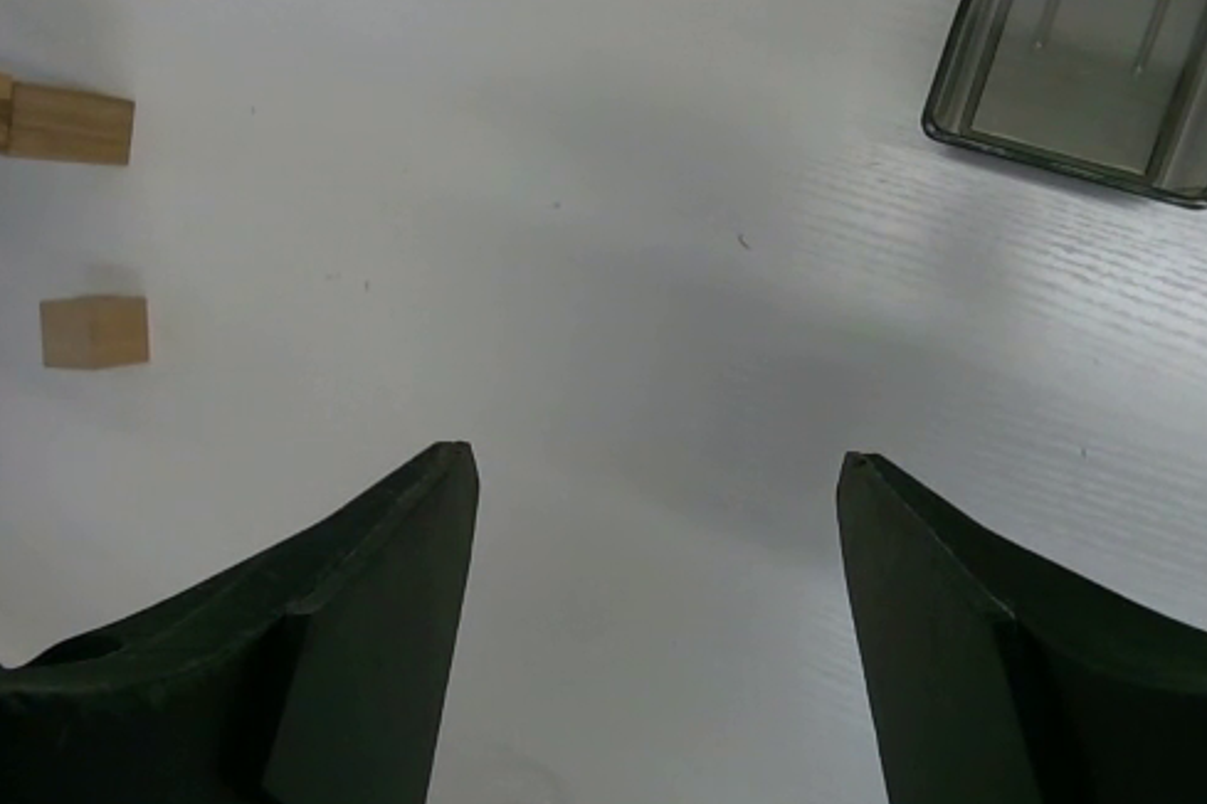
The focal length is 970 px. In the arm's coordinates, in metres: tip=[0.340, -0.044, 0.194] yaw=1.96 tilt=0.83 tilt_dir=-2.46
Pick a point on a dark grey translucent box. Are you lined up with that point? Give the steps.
Dark grey translucent box: pixel (1107, 53)
Where the gripper would land if lowered straight down: (827, 355)
Offset right in the picture ≈ 0.090 m
Offset up in the picture ≈ 0.101 m
Picture right, in the arm's axes = (cos(yaw), sin(yaw)) = (cos(1.96), sin(1.96)) = (-0.379, 0.925)
Picture up, in the arm's axes = (-sin(yaw), cos(yaw)) = (-0.925, -0.379)
Move = offset right × picture right + offset up × picture up = 0.090 × (-0.379, 0.925) + 0.101 × (-0.925, -0.379) = (-0.128, 0.045) m
Target = tip + move = (0.340, -0.044) + (-0.128, 0.045) = (0.212, 0.001) m
Distance to move = √((-0.128)² + 0.045²) = 0.136 m
Lined up (within 0.02 m)? 0.136 ≥ 0.02, so no
